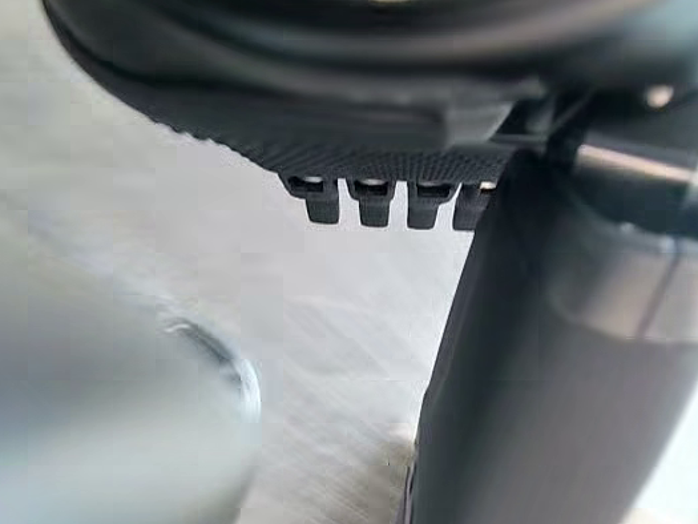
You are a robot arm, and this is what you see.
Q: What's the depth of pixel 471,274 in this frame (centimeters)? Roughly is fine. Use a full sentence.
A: The z-distance from the camera to pixel 471,274 is 6 centimeters.
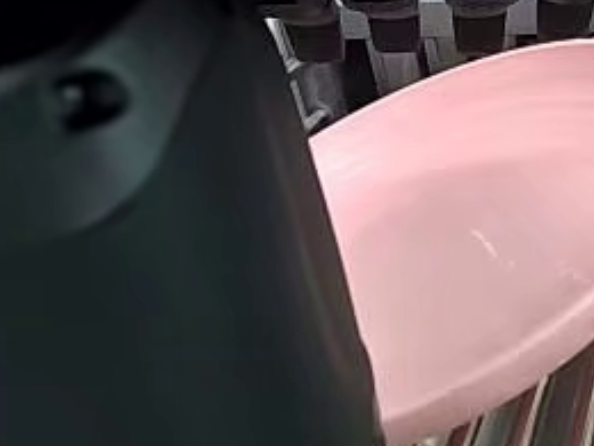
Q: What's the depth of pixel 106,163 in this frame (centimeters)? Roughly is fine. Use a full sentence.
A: The z-distance from the camera to pixel 106,163 is 5 centimeters.
